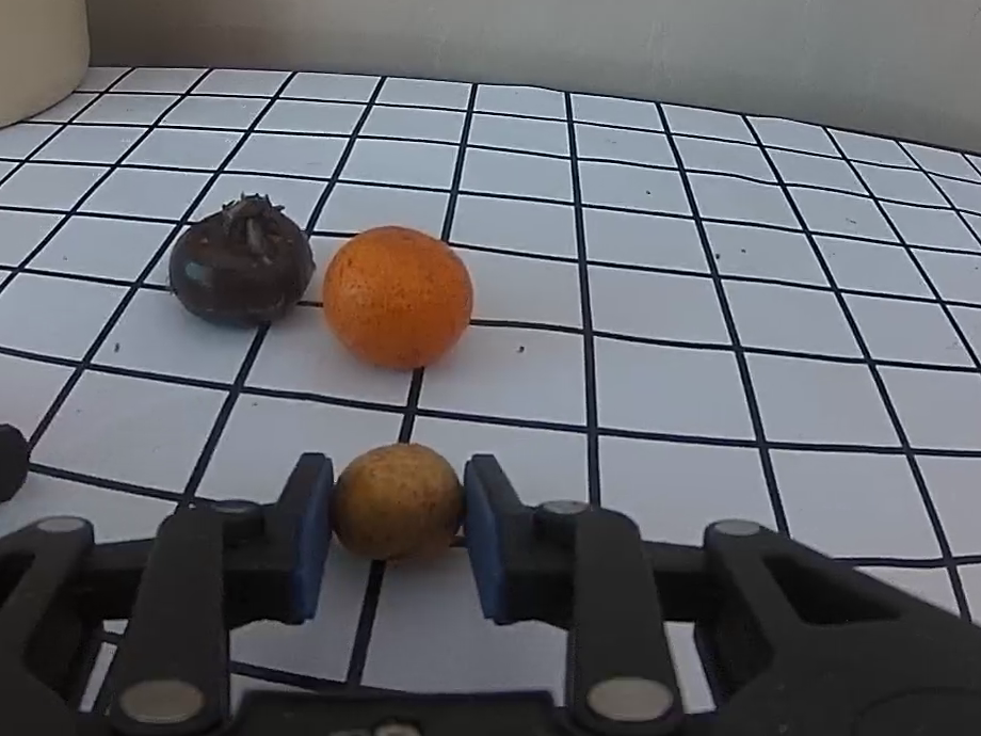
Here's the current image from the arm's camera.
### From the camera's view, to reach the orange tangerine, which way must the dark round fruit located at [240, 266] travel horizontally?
Right.

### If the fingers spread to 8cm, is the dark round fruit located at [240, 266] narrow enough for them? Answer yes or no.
Yes.

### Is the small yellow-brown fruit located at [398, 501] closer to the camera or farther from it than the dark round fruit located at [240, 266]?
Closer.

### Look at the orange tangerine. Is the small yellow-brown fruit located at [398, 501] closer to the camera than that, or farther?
Closer.

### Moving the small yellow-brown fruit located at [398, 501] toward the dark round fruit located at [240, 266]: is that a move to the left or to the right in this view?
Left.

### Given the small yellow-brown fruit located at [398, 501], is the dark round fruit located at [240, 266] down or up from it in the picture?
Up.

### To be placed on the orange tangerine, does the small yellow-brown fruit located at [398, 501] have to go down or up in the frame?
Up.

